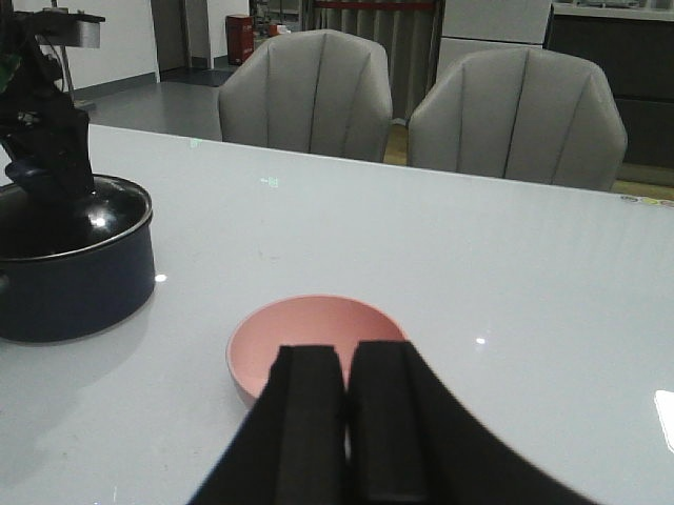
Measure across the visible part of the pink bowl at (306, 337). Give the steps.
Real size ≈ 13.8 cm
Opposite edges: (228, 362), (395, 322)
Size in the image = √((395 - 228)² + (362 - 322)²) = 172 px
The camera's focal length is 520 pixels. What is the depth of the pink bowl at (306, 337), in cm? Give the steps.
Depth = focal length × real size / size in the image = 520 × 13.8 / 172 = 41.7 cm
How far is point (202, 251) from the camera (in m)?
0.629
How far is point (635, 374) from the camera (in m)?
0.460
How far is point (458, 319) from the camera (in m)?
0.524
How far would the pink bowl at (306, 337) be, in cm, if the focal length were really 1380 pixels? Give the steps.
Depth = focal length × real size / size in the image = 1380 × 13.8 / 172 = 110.7 cm
